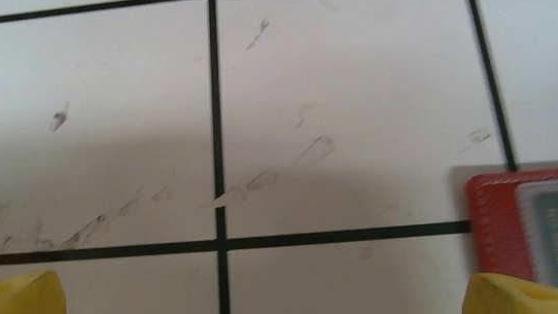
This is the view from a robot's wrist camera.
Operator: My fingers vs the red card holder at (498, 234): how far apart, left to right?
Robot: Right 73 millimeters
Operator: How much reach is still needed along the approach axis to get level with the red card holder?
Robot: 30 millimeters
